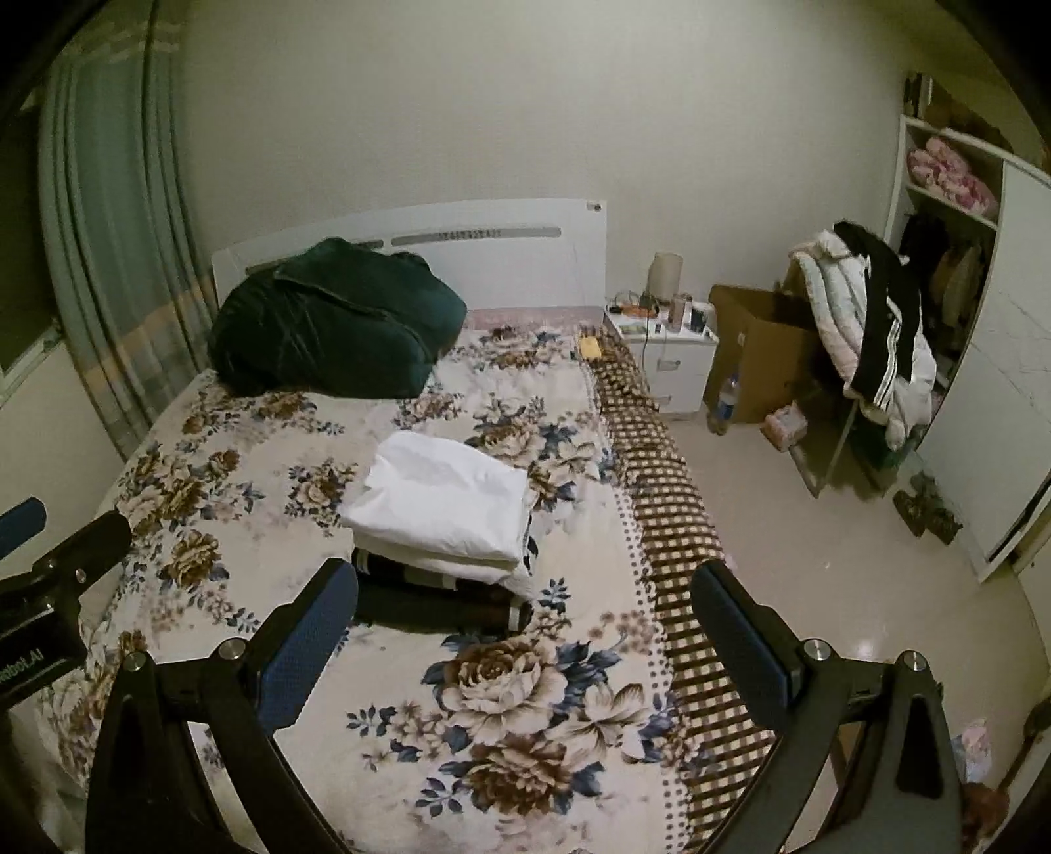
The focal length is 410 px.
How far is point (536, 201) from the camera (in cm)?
142.9
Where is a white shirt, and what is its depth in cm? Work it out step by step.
Pixel: (447, 502)
Endpoints: (362, 484), (531, 529)
Size in the image = sqrt((531 - 362)^2 + (529 - 484)^2) = 175 px
Physical size: about 28.5 cm
Depth = focal length * physical size / size in the image = 410 * 28.5 / 175 = 66.8 cm
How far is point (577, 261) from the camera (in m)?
1.613
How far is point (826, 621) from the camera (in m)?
1.160
